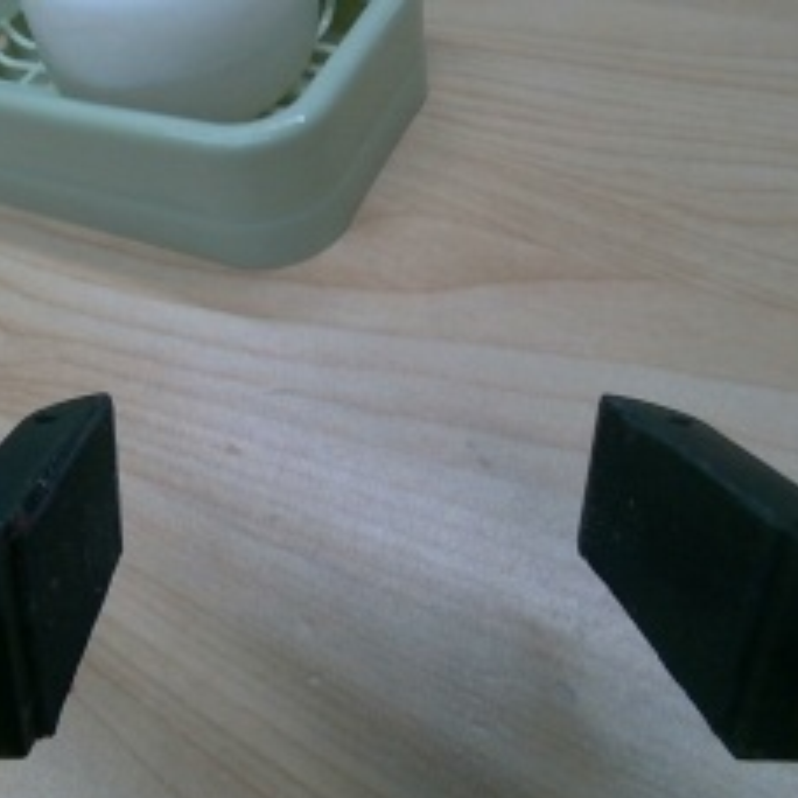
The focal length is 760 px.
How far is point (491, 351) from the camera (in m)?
0.152
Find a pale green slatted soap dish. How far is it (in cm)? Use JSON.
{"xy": [243, 194], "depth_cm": 15.7}
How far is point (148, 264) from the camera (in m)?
0.179
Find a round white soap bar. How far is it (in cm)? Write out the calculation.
Pixel: (201, 61)
Edges: (47, 61), (306, 61)
Size in pixels = 306 - 47 = 259 px
Physical size ≈ 5.6 cm
Depth = focal length * physical size / size in pixels = 760 * 5.6 / 259 = 16.4 cm
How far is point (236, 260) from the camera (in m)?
0.172
